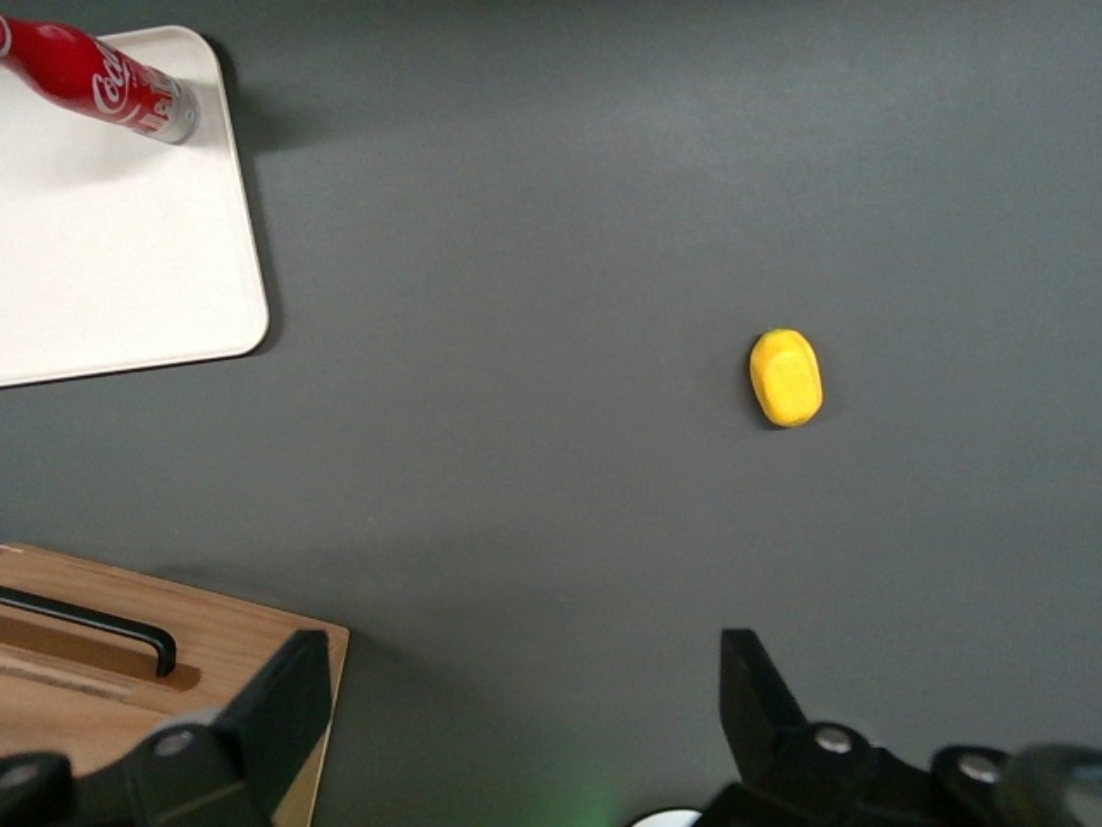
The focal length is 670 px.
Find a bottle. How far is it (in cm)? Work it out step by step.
Location: (74, 69)
Edges: (78, 110), (110, 47)
Span in pixels = √((110 − 78)² + (110 − 47)²) = 71 px
Physical span ≈ 4.9 cm
Depth = focal length × physical span ÷ span in pixels = 670 × 4.9 ÷ 71 = 46.2 cm
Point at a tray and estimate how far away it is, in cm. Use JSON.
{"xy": [128, 248], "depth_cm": 57.2}
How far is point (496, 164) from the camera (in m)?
0.551
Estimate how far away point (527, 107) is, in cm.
54.2
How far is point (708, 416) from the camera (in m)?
0.582
